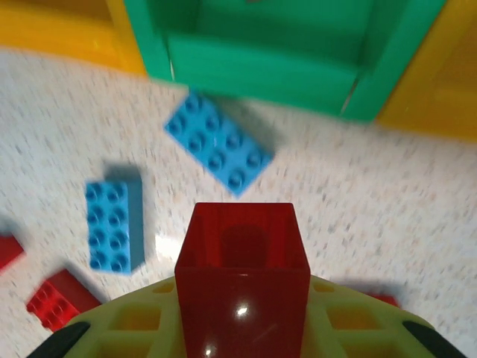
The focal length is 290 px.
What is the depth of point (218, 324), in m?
0.071
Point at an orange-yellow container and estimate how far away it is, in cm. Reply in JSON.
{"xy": [88, 30], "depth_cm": 15.2}
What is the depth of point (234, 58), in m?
0.139
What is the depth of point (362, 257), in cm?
18.5
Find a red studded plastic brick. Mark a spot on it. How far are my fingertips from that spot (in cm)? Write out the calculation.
Where the fingertips would meet: at (243, 290), depth ≈ 9.3 cm
Red studded plastic brick: at (242, 321), depth ≈ 7.0 cm
Forward = object depth − fingertip depth = 7.0 − 9.3 = -2.3 cm
Right of the fingertips ≈ -0.1 cm
Down from the fingertips ≈ -0.1 cm
Total distance = √(forward² + right² + down²) = √((-2.3)² + (-0.1)² + (-0.1)²) = 2.3 cm
